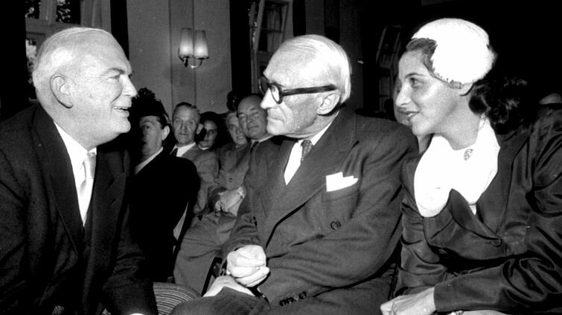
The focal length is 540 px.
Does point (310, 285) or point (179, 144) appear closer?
point (310, 285)

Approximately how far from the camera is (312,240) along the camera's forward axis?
2.17 metres

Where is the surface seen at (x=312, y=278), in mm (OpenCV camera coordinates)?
(121, 469, 2074)

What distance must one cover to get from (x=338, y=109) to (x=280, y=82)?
0.98 feet

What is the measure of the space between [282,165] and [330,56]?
1.74 feet

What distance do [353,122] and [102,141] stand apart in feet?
3.49

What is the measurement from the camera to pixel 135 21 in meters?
8.87

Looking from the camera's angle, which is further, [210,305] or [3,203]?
[210,305]

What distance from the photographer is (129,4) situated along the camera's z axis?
8819mm

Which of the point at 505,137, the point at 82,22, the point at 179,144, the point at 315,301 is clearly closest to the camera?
the point at 505,137

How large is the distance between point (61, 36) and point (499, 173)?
1611 millimetres

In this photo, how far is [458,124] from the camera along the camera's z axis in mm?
1875

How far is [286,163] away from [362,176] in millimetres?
403

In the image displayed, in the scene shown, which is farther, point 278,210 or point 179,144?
point 179,144

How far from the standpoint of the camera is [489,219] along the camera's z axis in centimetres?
173

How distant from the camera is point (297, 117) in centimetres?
233

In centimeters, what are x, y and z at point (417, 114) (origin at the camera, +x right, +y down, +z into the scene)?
(49, -16, 191)

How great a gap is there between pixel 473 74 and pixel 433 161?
1.05 ft

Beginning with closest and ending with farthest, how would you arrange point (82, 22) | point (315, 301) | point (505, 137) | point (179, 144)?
point (505, 137), point (315, 301), point (179, 144), point (82, 22)

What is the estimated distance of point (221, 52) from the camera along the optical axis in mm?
10273

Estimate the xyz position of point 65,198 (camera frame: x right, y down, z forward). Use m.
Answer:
(-0.77, 0.15, 1.91)

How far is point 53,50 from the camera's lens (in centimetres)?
195

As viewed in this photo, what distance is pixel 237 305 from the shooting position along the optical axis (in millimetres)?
2148
